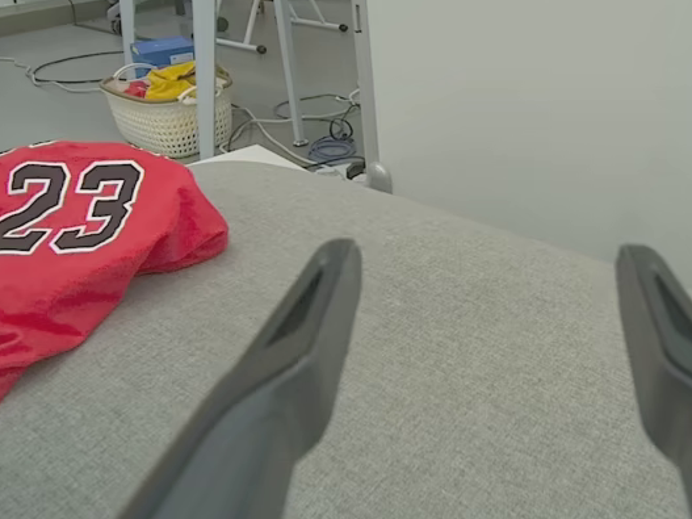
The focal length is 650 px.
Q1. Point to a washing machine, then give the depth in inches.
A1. no washing machine in view

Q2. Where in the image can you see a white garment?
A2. white garment not found

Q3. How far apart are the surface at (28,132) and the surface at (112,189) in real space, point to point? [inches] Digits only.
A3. 59

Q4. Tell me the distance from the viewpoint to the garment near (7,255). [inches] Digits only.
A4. 17

